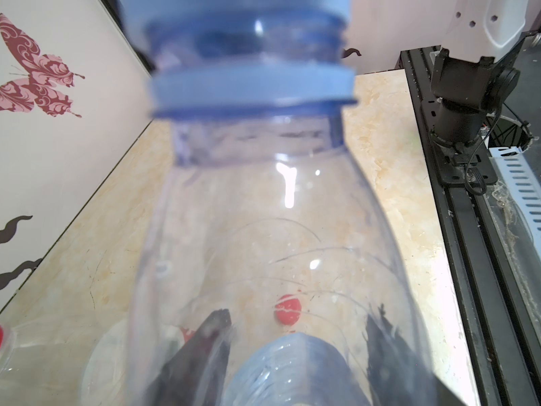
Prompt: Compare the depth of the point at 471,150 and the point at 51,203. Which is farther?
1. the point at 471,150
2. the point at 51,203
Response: 2

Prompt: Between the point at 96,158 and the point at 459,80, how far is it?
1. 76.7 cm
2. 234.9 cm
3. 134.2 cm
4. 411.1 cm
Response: 1

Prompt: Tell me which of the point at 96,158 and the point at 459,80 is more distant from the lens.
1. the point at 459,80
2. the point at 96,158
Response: 2

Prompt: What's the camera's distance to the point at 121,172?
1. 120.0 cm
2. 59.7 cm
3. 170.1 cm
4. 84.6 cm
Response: 2

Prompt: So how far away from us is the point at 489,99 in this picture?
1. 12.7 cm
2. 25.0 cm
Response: 2

